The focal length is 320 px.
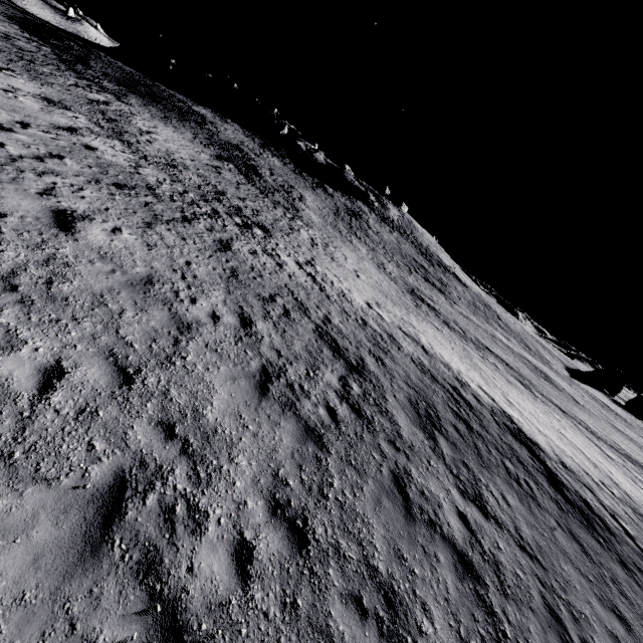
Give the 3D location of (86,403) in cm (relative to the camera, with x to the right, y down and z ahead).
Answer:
(-374, 130, 512)

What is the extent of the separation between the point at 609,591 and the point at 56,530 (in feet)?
42.3

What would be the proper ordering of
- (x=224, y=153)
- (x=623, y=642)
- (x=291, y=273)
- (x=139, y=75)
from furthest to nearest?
1. (x=139, y=75)
2. (x=224, y=153)
3. (x=291, y=273)
4. (x=623, y=642)

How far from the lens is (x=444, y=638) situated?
533 cm

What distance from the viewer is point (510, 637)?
19.7 ft

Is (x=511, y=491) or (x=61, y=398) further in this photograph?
(x=511, y=491)

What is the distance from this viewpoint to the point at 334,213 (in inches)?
1929

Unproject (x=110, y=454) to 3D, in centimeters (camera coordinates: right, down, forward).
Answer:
(-310, 195, 471)

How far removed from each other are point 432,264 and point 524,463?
56310mm

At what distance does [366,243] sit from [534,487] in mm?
38760

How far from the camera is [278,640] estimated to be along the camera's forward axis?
414 centimetres

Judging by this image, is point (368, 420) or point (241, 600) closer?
point (241, 600)

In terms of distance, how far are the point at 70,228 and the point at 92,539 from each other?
7897 millimetres

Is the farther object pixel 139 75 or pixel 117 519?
pixel 139 75

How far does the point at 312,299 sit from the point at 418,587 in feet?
35.5

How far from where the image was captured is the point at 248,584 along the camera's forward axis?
4.43 metres

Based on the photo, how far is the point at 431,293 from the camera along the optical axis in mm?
44188

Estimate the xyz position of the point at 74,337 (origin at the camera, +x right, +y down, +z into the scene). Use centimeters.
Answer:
(-458, 29, 596)

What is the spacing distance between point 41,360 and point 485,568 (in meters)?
9.56

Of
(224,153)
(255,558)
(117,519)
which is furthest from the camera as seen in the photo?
(224,153)

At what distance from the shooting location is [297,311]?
12500 millimetres

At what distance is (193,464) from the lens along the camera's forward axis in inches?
209

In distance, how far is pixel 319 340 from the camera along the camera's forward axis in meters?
11.5
